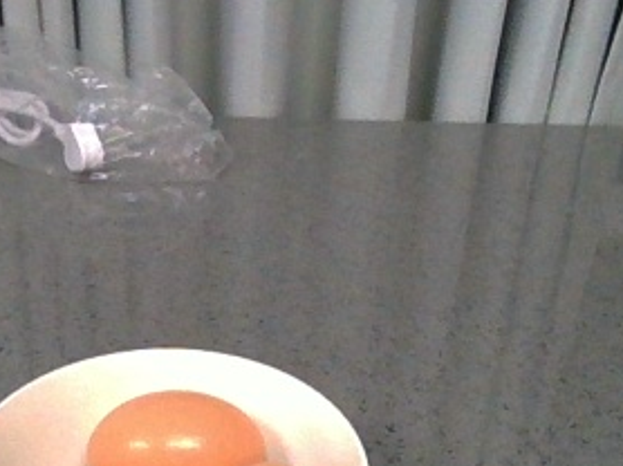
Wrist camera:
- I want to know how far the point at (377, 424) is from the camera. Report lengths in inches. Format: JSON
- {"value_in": 14.1}
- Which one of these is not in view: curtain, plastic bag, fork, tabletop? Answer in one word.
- Fork
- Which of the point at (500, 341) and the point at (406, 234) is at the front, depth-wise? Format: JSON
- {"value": "point at (500, 341)"}
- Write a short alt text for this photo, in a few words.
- Egg-like object in a white dish on a grey speckled surface
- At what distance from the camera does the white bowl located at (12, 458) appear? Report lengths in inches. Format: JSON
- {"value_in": 10.4}
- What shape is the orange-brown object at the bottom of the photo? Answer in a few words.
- Rounded, like an oval
